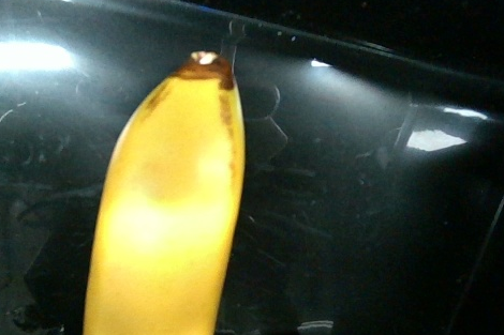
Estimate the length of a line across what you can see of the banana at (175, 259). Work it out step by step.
Physical span: about 3.3 cm
Edge pixels: (92, 258), (229, 261)
Span in pixels = sqrt((229 - 92)^2 + (261 - 258)^2) = 137 px
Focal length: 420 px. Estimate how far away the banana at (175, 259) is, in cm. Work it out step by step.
Distance from the camera = focal length * physical span / span in pixels = 420 * 3.3 / 137 = 10.1 cm
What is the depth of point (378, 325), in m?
0.151
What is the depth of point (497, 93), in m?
0.130
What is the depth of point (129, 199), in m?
0.093
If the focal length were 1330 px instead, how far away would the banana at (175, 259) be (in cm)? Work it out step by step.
Distance from the camera = focal length * physical span / span in pixels = 1330 * 3.3 / 137 = 32.0 cm
